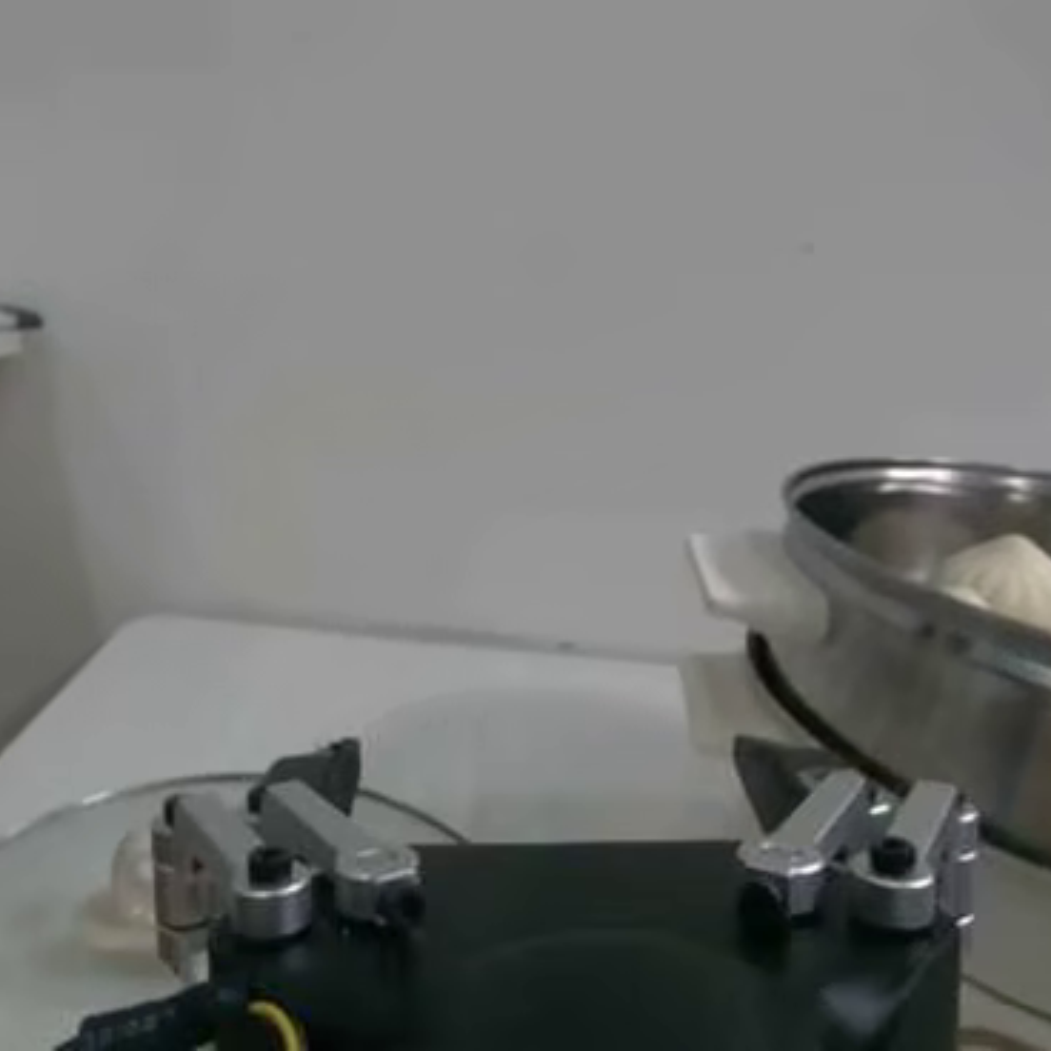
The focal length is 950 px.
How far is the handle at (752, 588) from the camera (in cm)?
35.6
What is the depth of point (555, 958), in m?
0.151
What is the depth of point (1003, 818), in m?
0.299
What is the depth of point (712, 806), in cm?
57.0
